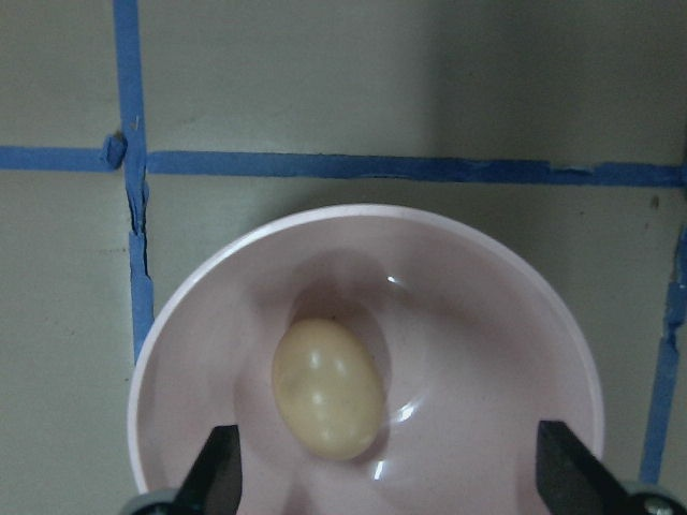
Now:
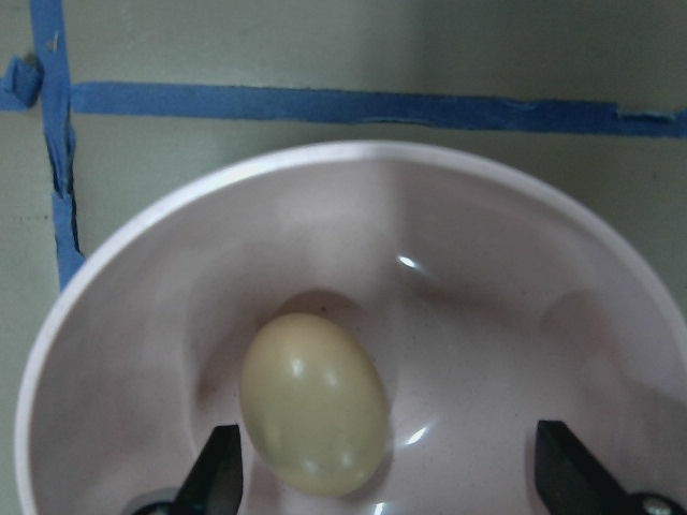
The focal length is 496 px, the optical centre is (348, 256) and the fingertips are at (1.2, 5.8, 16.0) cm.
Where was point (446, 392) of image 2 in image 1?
[429, 379]
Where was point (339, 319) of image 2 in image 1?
[346, 323]
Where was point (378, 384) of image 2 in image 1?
[377, 376]
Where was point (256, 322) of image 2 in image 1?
[282, 328]
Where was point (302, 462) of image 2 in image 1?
[318, 433]
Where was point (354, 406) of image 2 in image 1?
[358, 388]
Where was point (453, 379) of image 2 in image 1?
[434, 369]
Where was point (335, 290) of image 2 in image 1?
[342, 302]
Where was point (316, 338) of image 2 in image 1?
[329, 340]
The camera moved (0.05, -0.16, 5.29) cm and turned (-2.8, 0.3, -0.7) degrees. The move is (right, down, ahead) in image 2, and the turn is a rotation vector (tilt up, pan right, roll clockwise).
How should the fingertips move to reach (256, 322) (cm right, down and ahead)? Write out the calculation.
Same point in image 1: (282, 328)
Lens distortion: small
Without the rotation = (282, 328) rotated by (2.8, -0.3, 0.7) degrees = (279, 303)
Disparity in x = 279 - 256 = 23 px
Pixels from centre = 279 - 348 = -69 px
Depth = (focal length × move right - pixels from centre × move ahead) / disparity = (496 × 0.05 - (-69) × 5.29) / 23 = (24.8 - (-365.01)) / 23 = 389.81 / 23 = 16.9 cm
Right of the camera = (x - centre x) × depth / focal length = (256 - 348) × 16.9 / 496 = -3.1 cm
Down from the camera = (y - centre y) × depth / focal length = (322 - 256) × 16.9 / 496 = 2.2 cm
From the fingertips = (right, down, depth) - fingertips = (-3.1, 2.2, 16.9) - (1.2, 5.8, 16.0) = (-4.3, -3.6, 0.9) cm
Would closing now pinch that exact spot? no
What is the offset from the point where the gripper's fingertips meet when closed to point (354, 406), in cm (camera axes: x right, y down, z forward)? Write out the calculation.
Same point in image 1: (358, 388)
Lens distortion: small
Without the rotation = (358, 388) rotated by (2.8, -0.3, 0.7) degrees = (354, 362)
Disparity in y = 362 - 406 = -44 px
Pixels from centre = 362 - 256 = 106 px
Depth = (focal length × move down - pixels from centre × move ahead) / disparity = (496 × (-0.16) - 106 × 5.29) / (-44) = (-79.36 - 560.74) / (-44) = -640.1 / (-44) = 14.5 cm
Right of the camera = (x - centre x) × depth / focal length = (354 - 348) × 14.5 / 496 = 0.2 cm
Down from the camera = (y - centre y) × depth / focal length = (406 - 256) × 14.5 / 496 = 4.4 cm
From the fingertips = (right, down, depth) - fingertips = (0.2, 4.4, 14.5) - (1.2, 5.8, 16.0) = (-1.0, -1.4, -1.5) cm
Would closing now pinch that exact spot? maybe
